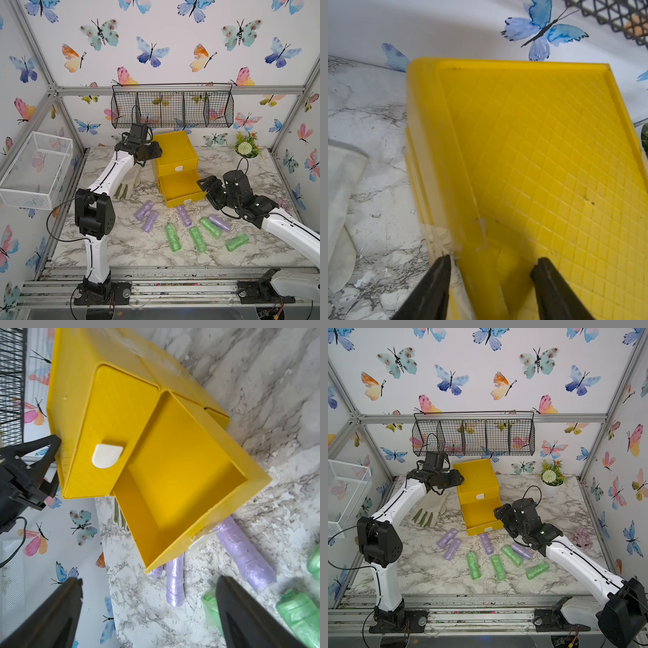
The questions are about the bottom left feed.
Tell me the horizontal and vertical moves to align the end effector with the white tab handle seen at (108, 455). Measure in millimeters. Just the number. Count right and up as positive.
[-48, 20]
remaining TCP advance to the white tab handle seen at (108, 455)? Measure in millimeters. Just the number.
156
